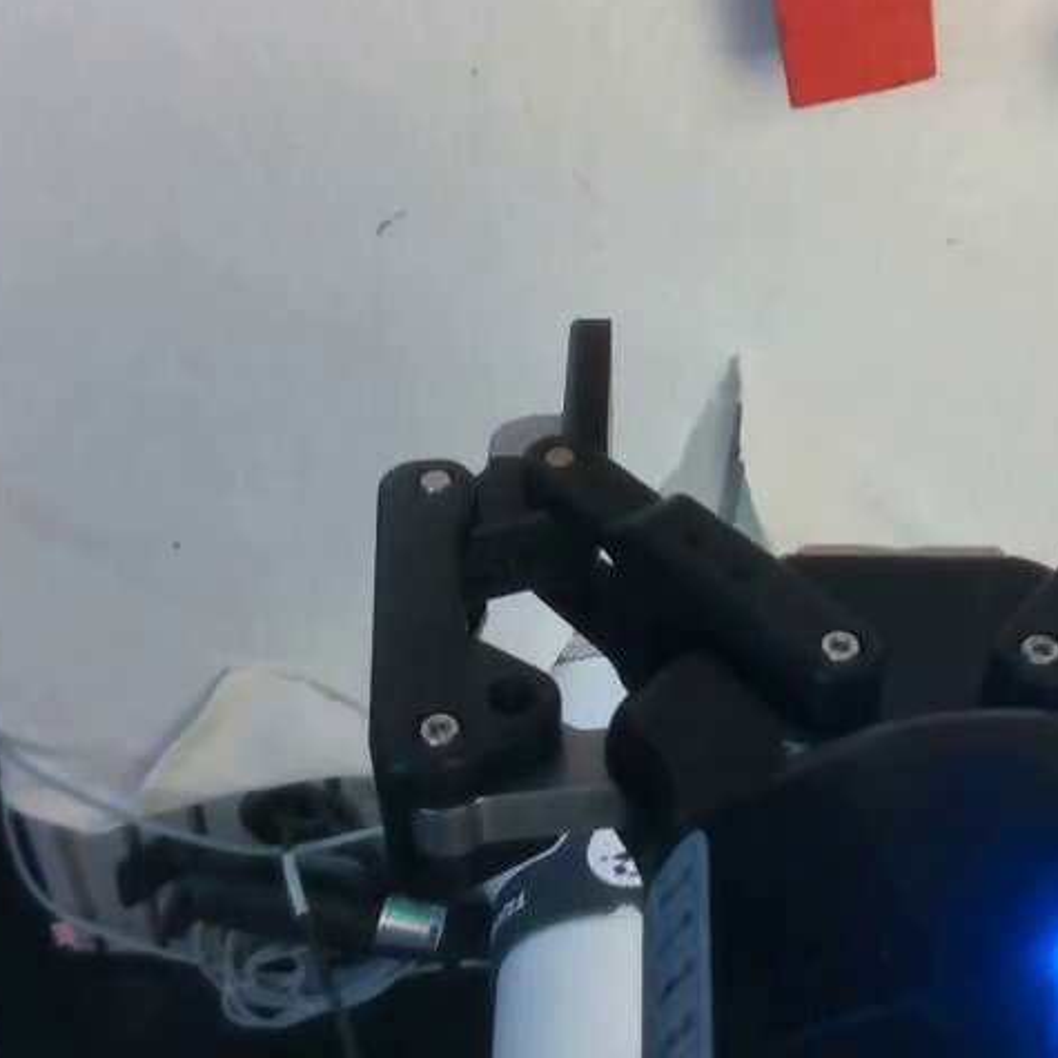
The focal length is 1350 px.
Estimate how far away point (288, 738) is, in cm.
75.0
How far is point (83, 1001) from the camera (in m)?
0.976
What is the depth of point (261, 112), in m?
0.506
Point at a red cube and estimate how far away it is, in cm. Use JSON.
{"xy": [854, 43], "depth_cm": 44.1}
